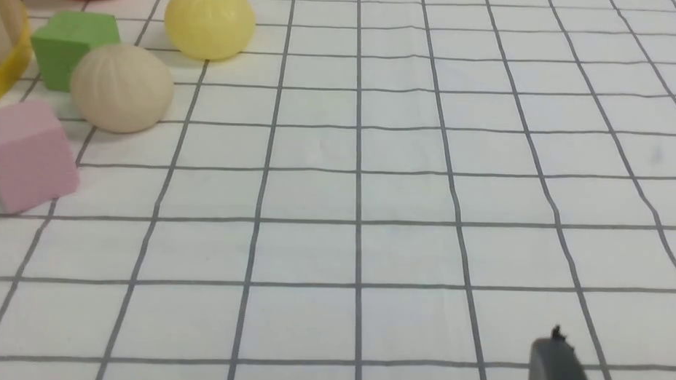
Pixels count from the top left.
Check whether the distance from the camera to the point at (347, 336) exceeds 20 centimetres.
Yes.
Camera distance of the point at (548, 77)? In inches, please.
The depth is 16.4 inches.
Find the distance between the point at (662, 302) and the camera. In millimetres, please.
The camera is 277 millimetres from the point at (662, 302).
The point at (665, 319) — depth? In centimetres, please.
27.0 centimetres from the camera.
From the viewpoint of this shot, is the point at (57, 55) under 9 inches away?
No.
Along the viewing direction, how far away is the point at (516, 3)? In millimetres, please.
It's about 494 millimetres away.
